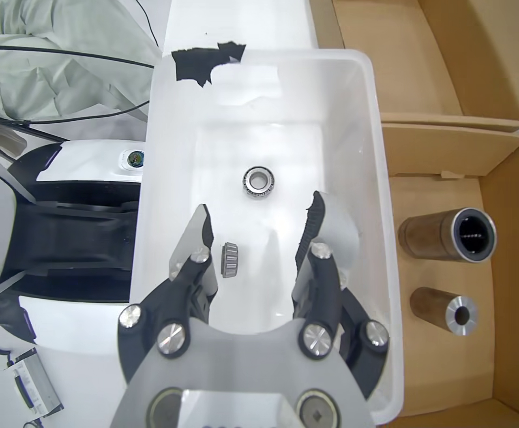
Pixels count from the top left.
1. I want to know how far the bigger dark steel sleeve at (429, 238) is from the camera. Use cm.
about 18.3 cm
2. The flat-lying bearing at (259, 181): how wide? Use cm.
about 3.8 cm
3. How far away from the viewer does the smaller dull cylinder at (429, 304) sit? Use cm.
about 18.7 cm
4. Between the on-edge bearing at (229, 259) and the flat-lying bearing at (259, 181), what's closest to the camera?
the on-edge bearing
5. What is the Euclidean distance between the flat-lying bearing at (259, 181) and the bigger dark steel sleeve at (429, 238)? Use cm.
about 18.6 cm
